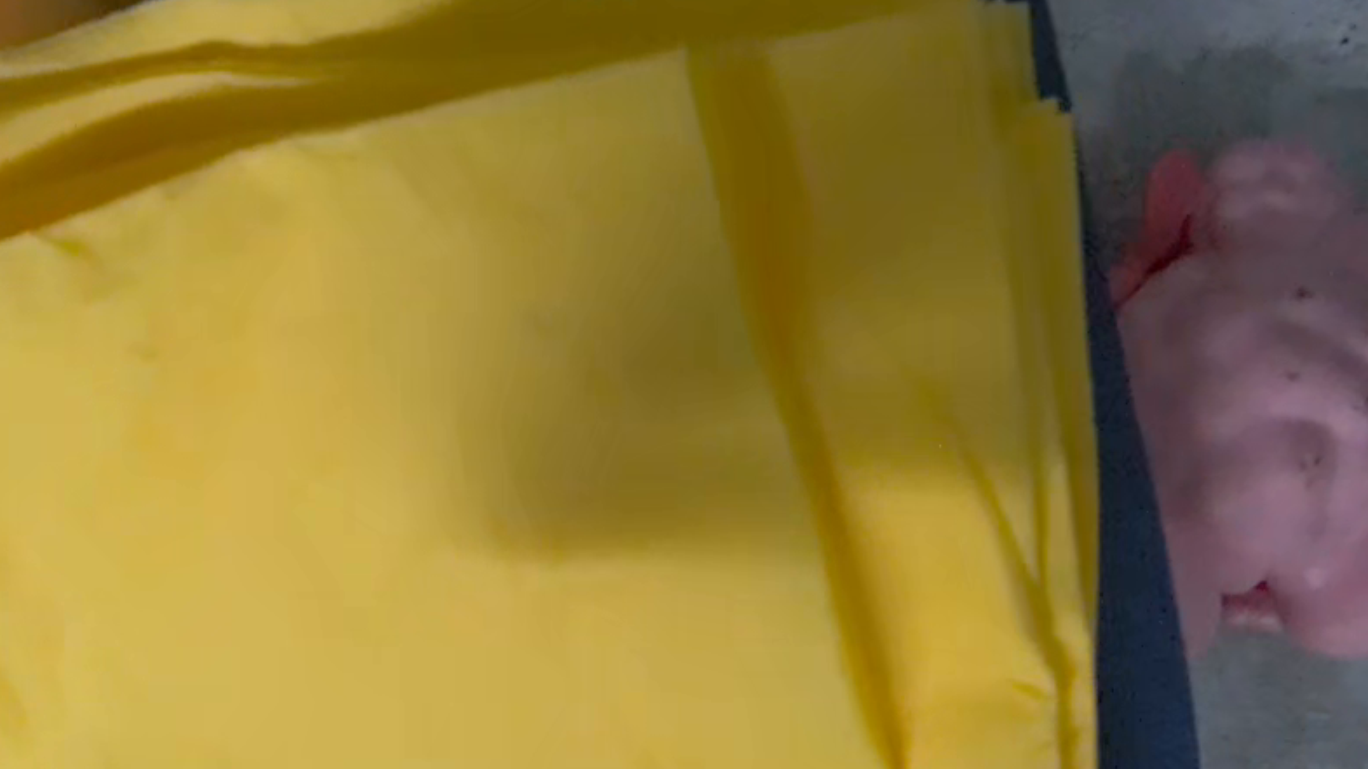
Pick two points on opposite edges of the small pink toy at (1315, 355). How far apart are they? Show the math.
Physical size ≈ 6.7 cm
Edge pixels: (1304, 648), (1323, 158)
Size in pixels = √((1323 - 1304)² + (648 - 158)²) = 490 px
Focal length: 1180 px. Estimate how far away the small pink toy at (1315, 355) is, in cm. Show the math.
Depth = focal length · physical size / size in pixels = 1180 · 6.7 / 490 = 16.1 cm
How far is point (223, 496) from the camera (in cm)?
13.4
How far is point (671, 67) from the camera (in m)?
0.103
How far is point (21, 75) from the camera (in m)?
0.131
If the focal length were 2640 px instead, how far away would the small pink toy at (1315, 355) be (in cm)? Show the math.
Depth = focal length · physical size / size in pixels = 2640 · 6.7 / 490 = 36.1 cm
